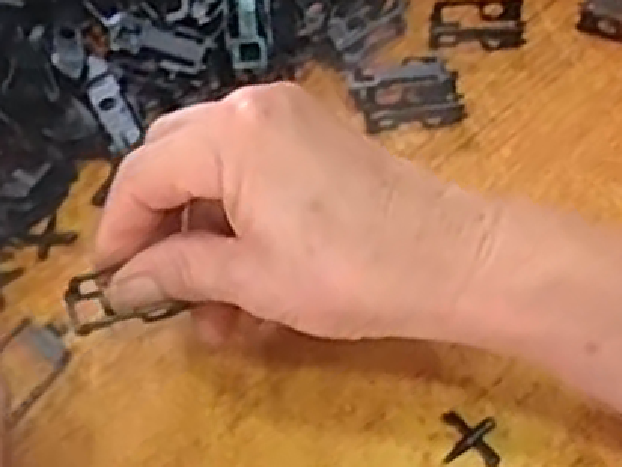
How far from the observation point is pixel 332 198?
301mm

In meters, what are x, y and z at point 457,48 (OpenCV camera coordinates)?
(0.061, -0.077, 0.439)

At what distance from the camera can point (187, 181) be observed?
320mm

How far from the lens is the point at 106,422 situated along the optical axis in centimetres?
36.8

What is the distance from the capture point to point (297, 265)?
305 mm

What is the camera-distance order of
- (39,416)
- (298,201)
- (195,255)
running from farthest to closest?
(39,416)
(195,255)
(298,201)

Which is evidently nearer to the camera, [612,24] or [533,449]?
[533,449]

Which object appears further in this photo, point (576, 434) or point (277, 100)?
point (576, 434)

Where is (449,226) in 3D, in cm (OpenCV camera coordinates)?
(4.0, -0.2, 30.4)

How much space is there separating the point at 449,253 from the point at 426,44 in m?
0.168

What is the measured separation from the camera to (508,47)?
0.436 m

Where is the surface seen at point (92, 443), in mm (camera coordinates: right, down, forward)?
(-75, 72, 363)

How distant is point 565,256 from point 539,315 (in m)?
0.019

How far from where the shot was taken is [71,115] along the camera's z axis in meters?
0.434

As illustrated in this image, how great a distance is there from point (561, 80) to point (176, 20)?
0.160 metres

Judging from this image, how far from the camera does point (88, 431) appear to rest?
14.43 inches

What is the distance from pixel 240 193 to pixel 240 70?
14.1 centimetres

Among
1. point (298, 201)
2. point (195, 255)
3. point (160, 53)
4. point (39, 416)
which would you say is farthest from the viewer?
point (160, 53)

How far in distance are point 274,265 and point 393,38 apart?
17.5 cm

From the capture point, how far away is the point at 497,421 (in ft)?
1.138

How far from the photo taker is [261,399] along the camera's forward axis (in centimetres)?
36.5

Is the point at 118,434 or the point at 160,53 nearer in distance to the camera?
the point at 118,434

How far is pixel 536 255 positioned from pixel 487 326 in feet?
0.082
